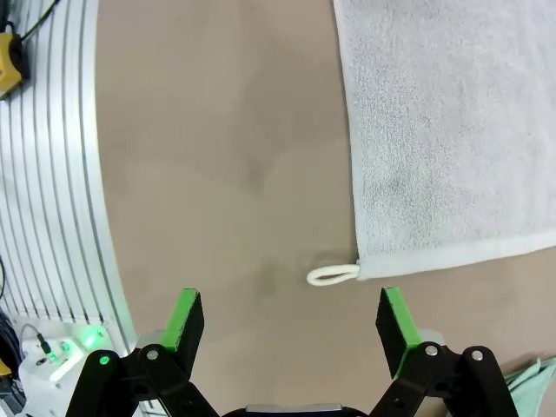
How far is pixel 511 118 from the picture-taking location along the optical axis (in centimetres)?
19.4

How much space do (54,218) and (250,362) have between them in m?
0.333

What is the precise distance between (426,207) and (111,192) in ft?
0.760

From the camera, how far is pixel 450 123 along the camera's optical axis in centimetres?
19.8

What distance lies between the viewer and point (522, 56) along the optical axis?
182 mm

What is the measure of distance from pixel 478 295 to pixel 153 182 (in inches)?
10.85

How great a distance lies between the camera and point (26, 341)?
390 mm

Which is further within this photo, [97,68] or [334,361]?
[334,361]

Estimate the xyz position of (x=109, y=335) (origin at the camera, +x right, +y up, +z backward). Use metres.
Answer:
(-0.250, -0.179, -0.394)

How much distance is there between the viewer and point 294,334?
0.234 m

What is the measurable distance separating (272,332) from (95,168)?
29.0 cm

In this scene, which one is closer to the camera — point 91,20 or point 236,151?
point 236,151

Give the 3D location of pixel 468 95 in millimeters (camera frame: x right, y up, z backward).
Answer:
(140, 88, -193)

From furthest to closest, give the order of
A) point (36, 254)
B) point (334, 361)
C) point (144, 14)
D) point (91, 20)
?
point (36, 254) > point (91, 20) > point (334, 361) > point (144, 14)

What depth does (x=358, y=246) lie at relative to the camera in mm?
218

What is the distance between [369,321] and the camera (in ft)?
0.758

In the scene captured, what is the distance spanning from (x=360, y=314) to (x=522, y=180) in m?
0.175

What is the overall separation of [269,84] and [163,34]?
0.288 ft

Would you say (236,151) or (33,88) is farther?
(33,88)

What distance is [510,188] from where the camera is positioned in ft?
0.675

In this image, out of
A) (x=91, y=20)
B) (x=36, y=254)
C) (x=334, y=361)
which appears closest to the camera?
(x=334, y=361)

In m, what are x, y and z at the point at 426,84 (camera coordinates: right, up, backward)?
(0.103, 0.091, -0.193)

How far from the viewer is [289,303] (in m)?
0.229
